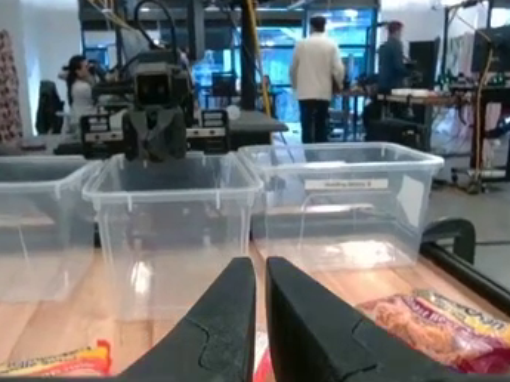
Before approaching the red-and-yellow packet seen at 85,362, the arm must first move 115 mm left and 201 mm down.
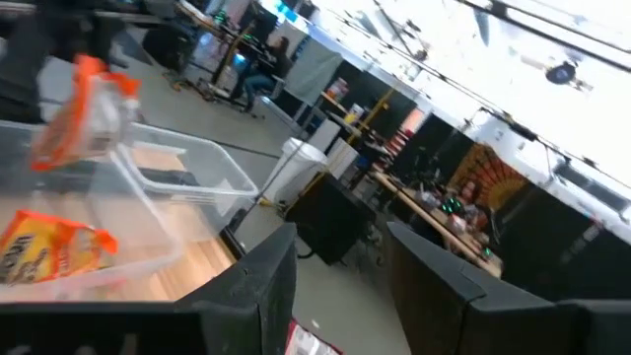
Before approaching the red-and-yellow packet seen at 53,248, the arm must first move 278 mm left and 125 mm down.
